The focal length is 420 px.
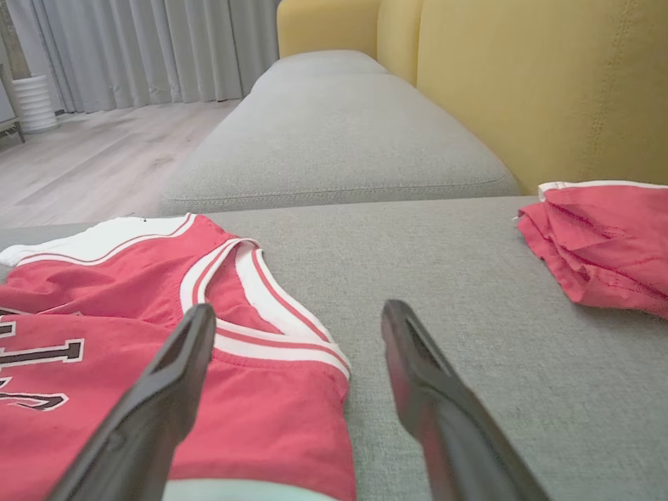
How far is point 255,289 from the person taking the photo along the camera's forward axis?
27.5 centimetres

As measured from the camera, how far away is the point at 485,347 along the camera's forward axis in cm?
23.5

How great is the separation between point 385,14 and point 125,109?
7.858 feet

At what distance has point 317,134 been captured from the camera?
733 millimetres

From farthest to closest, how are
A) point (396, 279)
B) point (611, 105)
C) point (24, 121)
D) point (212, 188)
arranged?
point (24, 121) > point (212, 188) > point (611, 105) > point (396, 279)

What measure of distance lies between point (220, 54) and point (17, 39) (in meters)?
1.44

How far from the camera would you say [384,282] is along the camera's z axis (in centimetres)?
28.9

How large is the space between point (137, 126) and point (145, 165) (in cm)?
111.0

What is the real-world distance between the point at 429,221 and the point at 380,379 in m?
0.21

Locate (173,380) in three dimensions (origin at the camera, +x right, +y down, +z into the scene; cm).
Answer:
(-3.2, 2.6, 7.8)

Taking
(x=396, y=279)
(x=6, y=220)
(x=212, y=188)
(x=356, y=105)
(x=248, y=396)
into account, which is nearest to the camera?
(x=248, y=396)

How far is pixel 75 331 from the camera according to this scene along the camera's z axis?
0.698 ft

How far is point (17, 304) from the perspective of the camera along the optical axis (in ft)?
0.77

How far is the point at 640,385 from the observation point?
0.21 m

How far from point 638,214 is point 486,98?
0.62 meters

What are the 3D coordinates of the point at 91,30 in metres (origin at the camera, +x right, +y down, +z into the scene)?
(-1.940, -1.763, 3.265)

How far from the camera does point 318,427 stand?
169mm

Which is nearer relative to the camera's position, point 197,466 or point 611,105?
point 197,466

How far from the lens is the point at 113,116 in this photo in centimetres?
322.4

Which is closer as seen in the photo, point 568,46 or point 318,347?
point 318,347

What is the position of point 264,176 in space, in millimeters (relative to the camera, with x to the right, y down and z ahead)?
(-103, -109, 621)

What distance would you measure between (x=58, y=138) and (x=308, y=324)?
10.299 ft

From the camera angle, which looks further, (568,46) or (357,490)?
(568,46)
